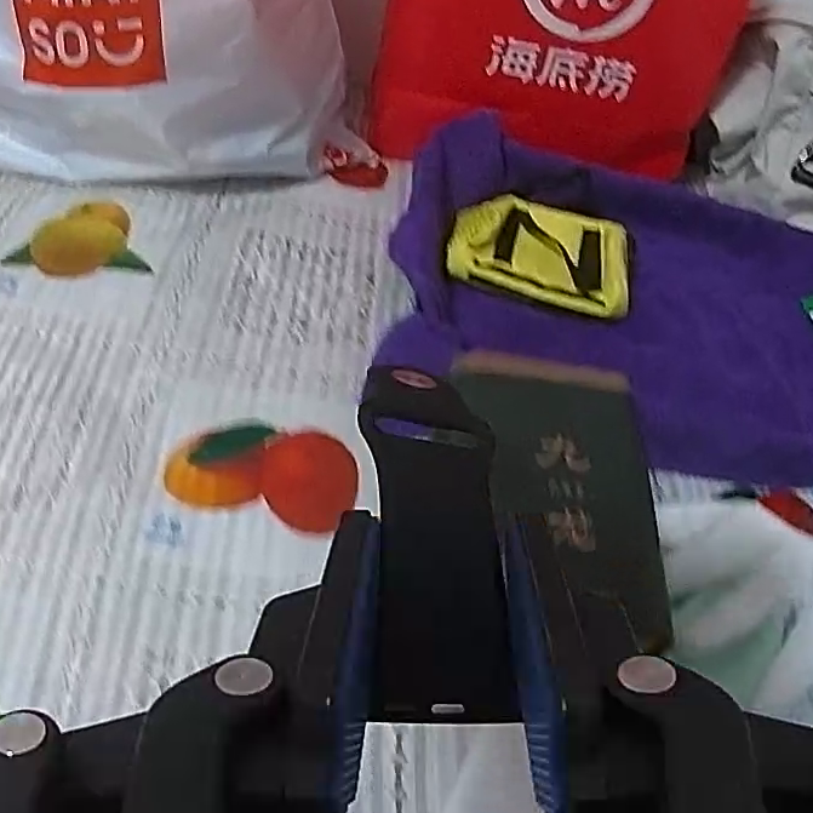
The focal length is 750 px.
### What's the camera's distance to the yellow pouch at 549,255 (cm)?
Around 42.8 centimeters.

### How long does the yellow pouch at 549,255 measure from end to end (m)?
Around 0.103 meters.

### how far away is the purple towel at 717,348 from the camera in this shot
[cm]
Around 43.2 centimeters.

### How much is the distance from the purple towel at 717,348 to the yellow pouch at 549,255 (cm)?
Around 11.9 centimeters.

